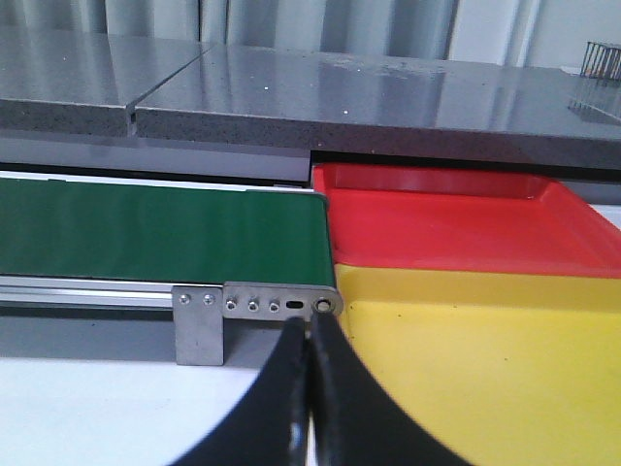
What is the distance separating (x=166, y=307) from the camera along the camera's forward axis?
325mm

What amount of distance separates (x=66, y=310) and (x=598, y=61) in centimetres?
118.3

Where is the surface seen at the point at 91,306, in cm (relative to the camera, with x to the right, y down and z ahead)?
(-14.6, 5.7, 32.6)

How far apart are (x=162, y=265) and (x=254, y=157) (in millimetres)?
316

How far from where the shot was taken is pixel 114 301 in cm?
32.0

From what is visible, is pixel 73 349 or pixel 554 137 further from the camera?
pixel 554 137

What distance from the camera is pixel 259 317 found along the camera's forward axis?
12.70 inches

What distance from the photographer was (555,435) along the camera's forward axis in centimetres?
30.8

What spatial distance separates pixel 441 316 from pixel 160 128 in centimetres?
40.0

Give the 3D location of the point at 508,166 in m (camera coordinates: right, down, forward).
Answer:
(0.266, -0.073, 0.637)

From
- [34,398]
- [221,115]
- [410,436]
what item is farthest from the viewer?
[221,115]

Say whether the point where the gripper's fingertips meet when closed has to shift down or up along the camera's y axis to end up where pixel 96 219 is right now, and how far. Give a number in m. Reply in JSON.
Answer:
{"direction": "up", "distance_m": 0.033}

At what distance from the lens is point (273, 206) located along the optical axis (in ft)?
1.41

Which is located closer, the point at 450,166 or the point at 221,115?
the point at 221,115

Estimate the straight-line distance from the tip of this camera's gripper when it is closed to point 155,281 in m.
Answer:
0.23

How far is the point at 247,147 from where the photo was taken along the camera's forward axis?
2.021 feet

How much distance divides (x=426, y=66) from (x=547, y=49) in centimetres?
33.6

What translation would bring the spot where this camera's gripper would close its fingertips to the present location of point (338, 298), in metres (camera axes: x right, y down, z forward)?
(0.018, 0.020, 0.207)

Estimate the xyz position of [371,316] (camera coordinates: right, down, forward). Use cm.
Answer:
(5.3, 8.0, 40.3)

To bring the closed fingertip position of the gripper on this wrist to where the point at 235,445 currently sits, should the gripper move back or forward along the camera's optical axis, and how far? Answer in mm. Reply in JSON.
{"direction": "back", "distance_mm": 51}

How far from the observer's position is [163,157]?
24.61 inches

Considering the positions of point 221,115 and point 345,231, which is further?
point 221,115

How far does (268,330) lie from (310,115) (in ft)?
1.06

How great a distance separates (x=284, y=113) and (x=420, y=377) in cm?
38.1

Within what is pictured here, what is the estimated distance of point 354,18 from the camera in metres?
1.15

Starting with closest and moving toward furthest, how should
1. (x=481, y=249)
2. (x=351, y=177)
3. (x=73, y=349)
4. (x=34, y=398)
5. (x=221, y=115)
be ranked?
(x=34, y=398)
(x=73, y=349)
(x=481, y=249)
(x=221, y=115)
(x=351, y=177)

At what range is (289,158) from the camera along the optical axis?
628mm
